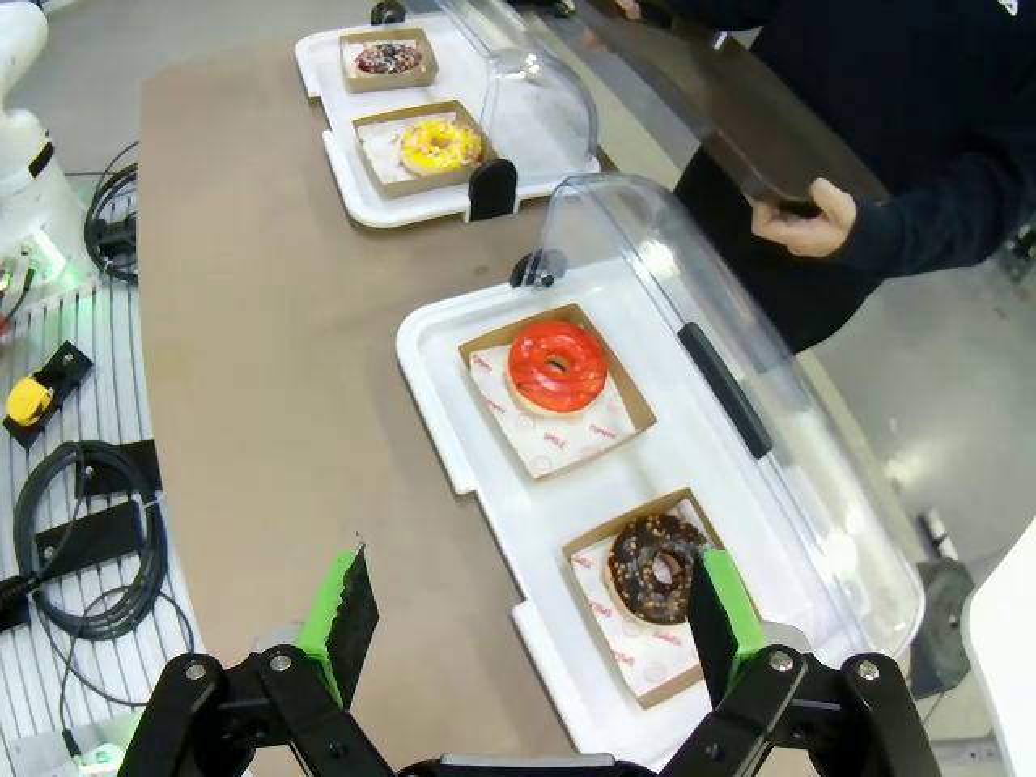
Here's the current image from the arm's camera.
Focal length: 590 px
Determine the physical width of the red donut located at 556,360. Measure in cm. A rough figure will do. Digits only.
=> 9
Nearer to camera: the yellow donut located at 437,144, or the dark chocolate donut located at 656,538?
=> dark chocolate donut
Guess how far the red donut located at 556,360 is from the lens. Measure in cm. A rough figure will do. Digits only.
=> 53
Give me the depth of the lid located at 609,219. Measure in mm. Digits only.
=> 410
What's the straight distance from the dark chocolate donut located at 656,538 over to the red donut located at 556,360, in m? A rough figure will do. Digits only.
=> 0.18
